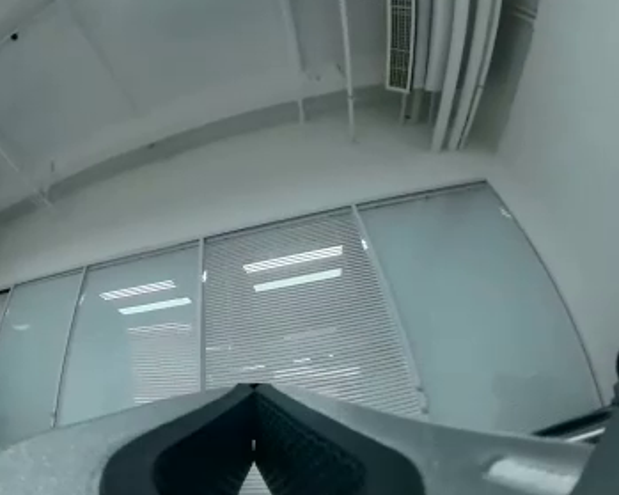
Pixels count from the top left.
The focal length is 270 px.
the point at (259, 252) depth (from camera) (feet) = 6.0
line length the point at (259, 252) to the point at (399, 385) (feet) = 3.9
the point at (235, 293) to the point at (235, 148) dist (feet) = 5.2
depth at the point at (156, 16) (feet) = 4.7
